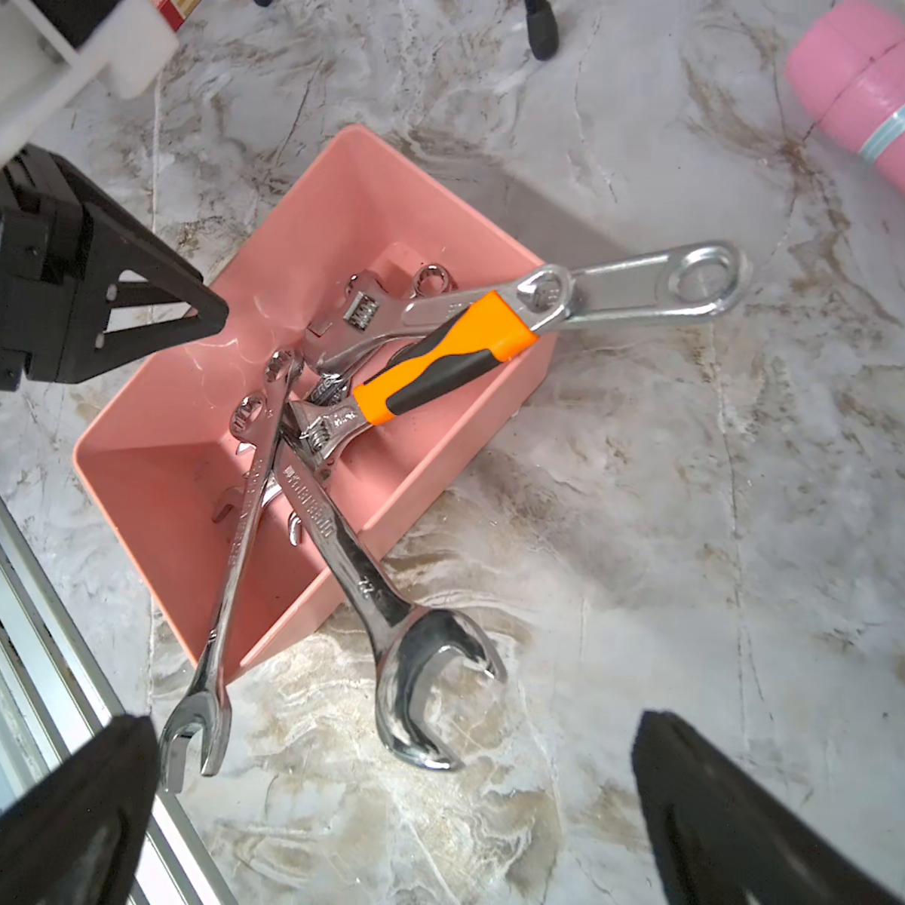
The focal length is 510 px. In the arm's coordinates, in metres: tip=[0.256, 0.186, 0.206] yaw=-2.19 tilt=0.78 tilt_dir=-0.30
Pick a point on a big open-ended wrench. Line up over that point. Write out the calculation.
Big open-ended wrench: pixel (359, 583)
Spot straight below the gripper: (508, 649)
Offset right in the picture ≈ -0.043 m
Offset up in the picture ≈ 0.029 m
Picture right, in the arm's axes = (cos(yaw), sin(yaw)) = (cos(-2.19), sin(-2.19)) = (-0.580, -0.814)
Picture up, in the arm's axes = (-sin(yaw), cos(yaw)) = (0.814, -0.580)
Move = offset right × picture right + offset up × picture up = -0.043 × (-0.580, -0.814) + 0.029 × (0.814, -0.580) = (0.049, 0.018) m
Target = tip + move = (0.256, 0.186) + (0.049, 0.018) = (0.305, 0.204) m
Distance to move = √(0.049² + 0.018²) = 0.052 m
Already lined up (within 0.02 m)? 0.052 ≥ 0.02, so no
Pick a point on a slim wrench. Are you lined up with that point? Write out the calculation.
Slim wrench: pixel (234, 564)
Spot straight below the gripper: (508, 649)
Offset right in the picture ≈ -0.121 m
Offset up in the picture ≈ 0.038 m
Picture right, in the arm's axes = (cos(yaw), sin(yaw)) = (cos(-2.19), sin(-2.19)) = (-0.580, -0.814)
Picture up, in the arm's axes = (-sin(yaw), cos(yaw)) = (0.814, -0.580)
Move = offset right × picture right + offset up × picture up = -0.121 × (-0.580, -0.814) + 0.038 × (0.814, -0.580) = (0.101, 0.076) m
Target = tip + move = (0.256, 0.186) + (0.101, 0.076) = (0.357, 0.262) m
Distance to move = √(0.101² + 0.076²) = 0.126 m
Lined up (within 0.02 m)? 0.126 ≥ 0.02, so no
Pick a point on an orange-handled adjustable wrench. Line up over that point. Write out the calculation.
Orange-handled adjustable wrench: pixel (438, 360)
Spot straight below the gripper: (508, 649)
Offset right in the picture ≈ -0.018 m
Offset up in the picture ≈ 0.121 m
Picture right, in the arm's axes = (cos(yaw), sin(yaw)) = (cos(-2.19), sin(-2.19)) = (-0.580, -0.814)
Picture up, in the arm's axes = (-sin(yaw), cos(yaw)) = (0.814, -0.580)
Move = offset right × picture right + offset up × picture up = -0.018 × (-0.580, -0.814) + 0.121 × (0.814, -0.580) = (0.109, -0.056) m
Target = tip + move = (0.256, 0.186) + (0.109, -0.056) = (0.365, 0.130) m
Distance to move = √(0.109² + (-0.056)²) = 0.123 m
Already lined up (within 0.02 m)? 0.123 ≥ 0.02, so no
